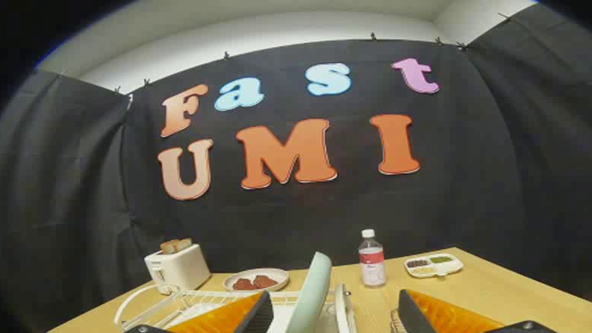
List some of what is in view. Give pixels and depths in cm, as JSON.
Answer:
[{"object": "worktop", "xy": [518, 299], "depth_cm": 26.0}]

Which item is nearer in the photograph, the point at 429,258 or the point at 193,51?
the point at 429,258

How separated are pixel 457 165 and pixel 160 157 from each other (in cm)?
118.2

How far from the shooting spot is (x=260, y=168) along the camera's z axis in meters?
0.879

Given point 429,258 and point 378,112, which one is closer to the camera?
point 429,258

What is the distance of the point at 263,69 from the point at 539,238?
1361mm

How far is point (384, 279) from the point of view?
1.709ft

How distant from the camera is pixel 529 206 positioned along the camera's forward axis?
64.3cm

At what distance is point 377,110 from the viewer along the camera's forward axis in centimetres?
85.6

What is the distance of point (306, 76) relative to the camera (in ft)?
3.011

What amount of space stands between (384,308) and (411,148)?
24.67 inches

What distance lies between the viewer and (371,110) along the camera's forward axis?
0.858 m

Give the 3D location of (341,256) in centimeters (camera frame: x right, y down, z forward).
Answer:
(15.5, 35.3, 79.0)

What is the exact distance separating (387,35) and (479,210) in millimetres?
940

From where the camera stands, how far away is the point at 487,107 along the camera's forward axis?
30.59 inches

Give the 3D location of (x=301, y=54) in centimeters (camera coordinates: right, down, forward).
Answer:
(0.7, -54.5, 94.2)

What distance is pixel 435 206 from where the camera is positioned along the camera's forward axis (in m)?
0.771

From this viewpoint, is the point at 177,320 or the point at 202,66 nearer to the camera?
the point at 177,320
